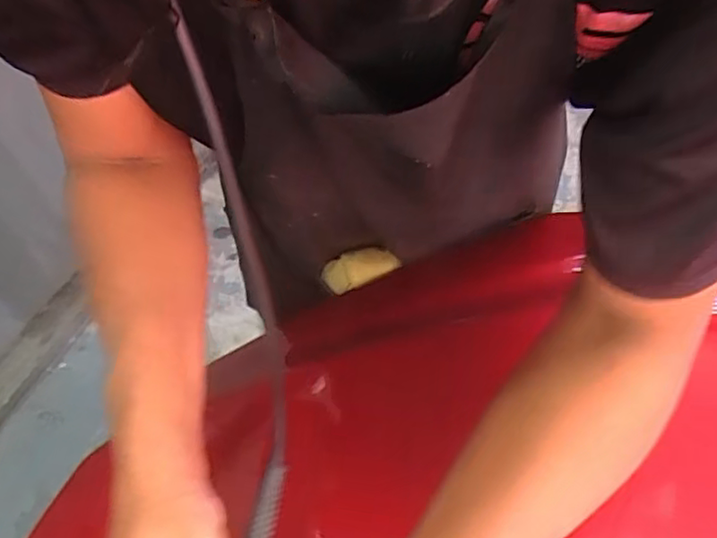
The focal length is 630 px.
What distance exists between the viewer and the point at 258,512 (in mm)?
350

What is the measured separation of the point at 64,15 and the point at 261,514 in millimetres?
272

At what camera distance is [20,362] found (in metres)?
1.568

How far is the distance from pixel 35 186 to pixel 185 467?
1.243 metres

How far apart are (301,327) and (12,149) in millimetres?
956

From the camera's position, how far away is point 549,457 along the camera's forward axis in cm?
31.1

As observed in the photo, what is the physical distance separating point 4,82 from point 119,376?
112.8 cm

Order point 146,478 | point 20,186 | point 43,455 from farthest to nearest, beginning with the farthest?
point 43,455, point 20,186, point 146,478

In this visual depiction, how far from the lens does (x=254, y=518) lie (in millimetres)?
349

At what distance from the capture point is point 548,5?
0.271 meters

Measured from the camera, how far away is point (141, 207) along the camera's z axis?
0.398m

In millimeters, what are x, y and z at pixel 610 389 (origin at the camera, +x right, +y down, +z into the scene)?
(128, 61, 322)

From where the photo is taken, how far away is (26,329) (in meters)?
1.620

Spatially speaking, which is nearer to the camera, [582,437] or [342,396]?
[582,437]

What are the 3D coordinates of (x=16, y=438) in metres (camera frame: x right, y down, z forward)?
(-0.807, 0.399, 1.492)

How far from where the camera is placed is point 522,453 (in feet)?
1.041

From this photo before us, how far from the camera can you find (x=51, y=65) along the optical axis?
331mm

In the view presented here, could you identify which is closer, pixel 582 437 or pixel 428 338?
pixel 582 437

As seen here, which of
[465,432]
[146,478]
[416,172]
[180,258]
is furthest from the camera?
[465,432]

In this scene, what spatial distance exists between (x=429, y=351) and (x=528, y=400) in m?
0.287

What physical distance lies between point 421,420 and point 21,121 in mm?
1109

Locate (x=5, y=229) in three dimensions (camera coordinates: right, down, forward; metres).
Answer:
(-0.750, -0.085, 1.345)

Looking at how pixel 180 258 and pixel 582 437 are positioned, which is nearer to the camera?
pixel 582 437
